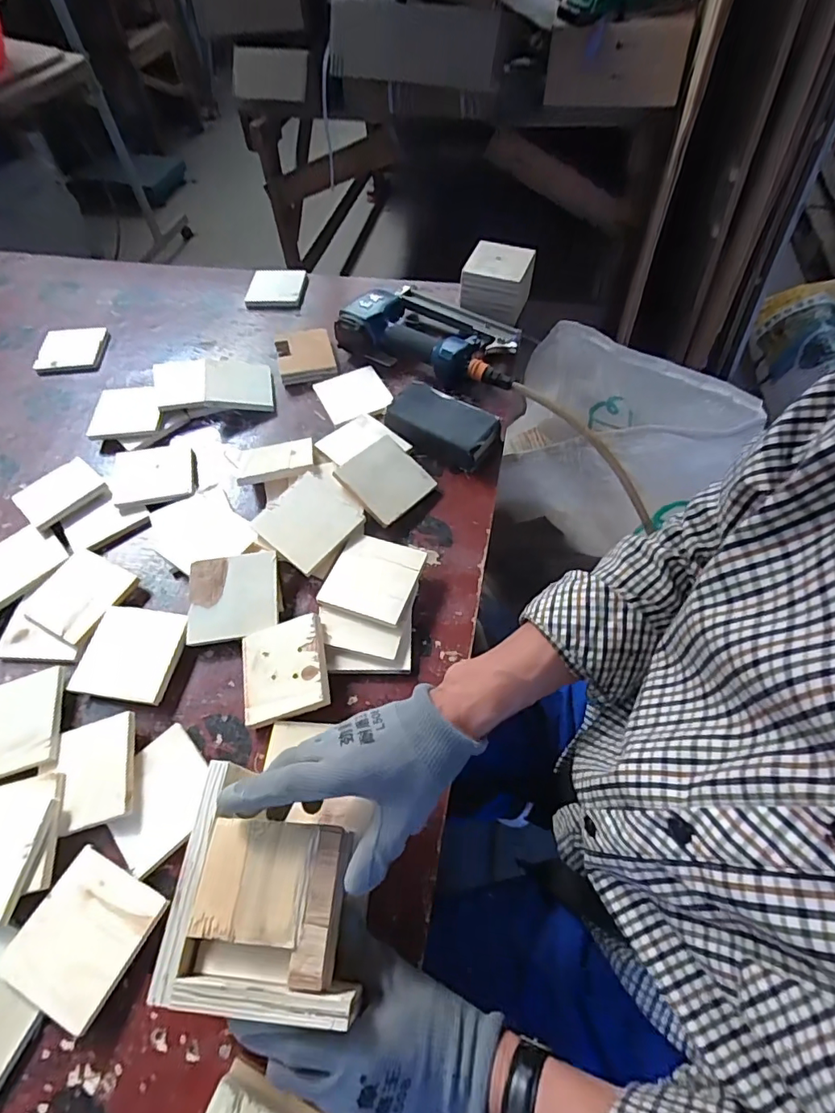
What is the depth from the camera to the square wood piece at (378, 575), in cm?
54.3
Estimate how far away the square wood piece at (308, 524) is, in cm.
56.8
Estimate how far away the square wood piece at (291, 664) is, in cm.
49.6
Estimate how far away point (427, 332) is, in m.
0.719
